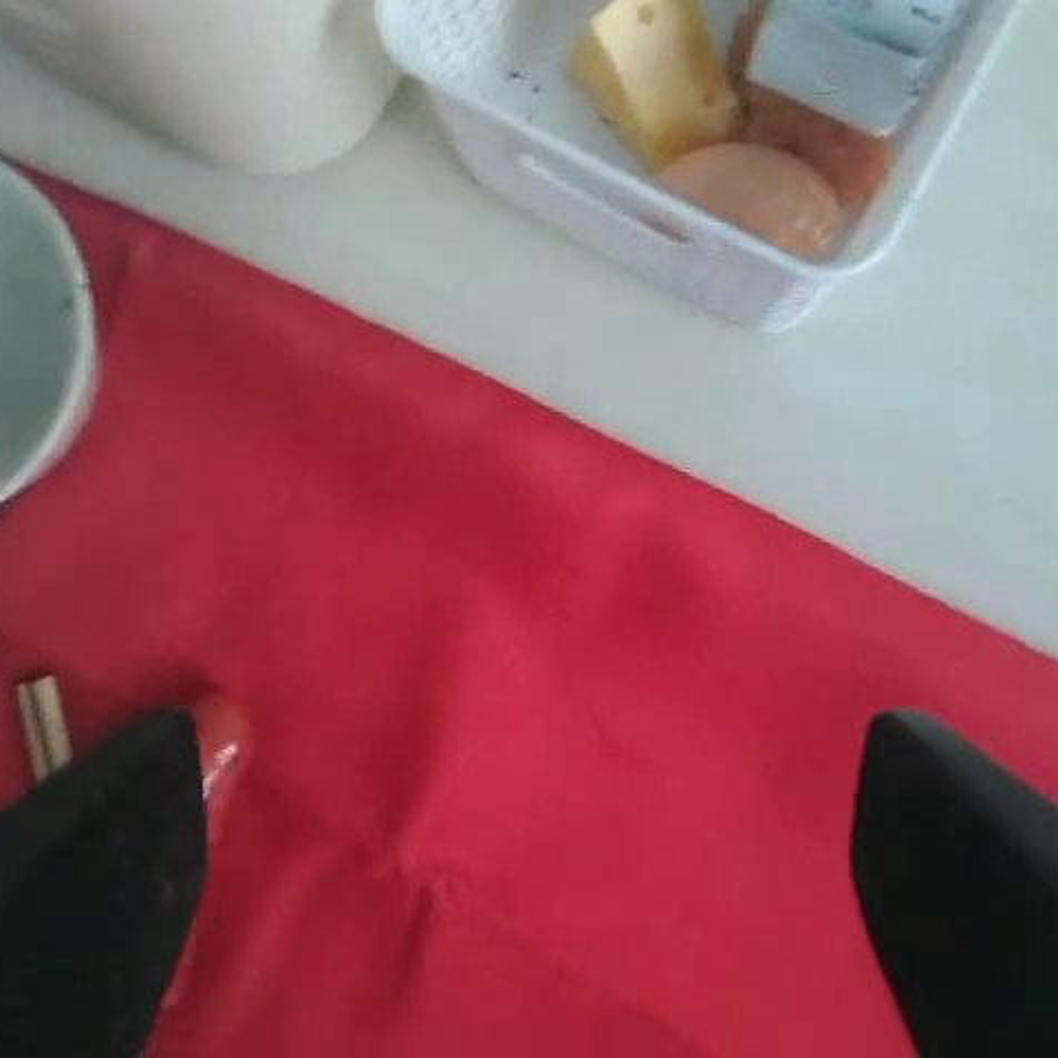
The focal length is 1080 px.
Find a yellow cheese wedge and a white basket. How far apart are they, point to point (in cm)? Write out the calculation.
Yellow cheese wedge: at (646, 60), depth: about 33.5 cm
White basket: at (490, 56), depth: about 35.6 cm
Gap in the image plane: about 5.0 cm
Depth gap = 35.6 - 33.5 = 2.1 cm
Distance = sqrt(gap in the image plane^2 + depth gap^2) = sqrt(5.0^2 + 2.1^2) = 5.4 cm
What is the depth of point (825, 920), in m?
0.323
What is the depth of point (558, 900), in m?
0.330
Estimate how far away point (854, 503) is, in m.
0.347
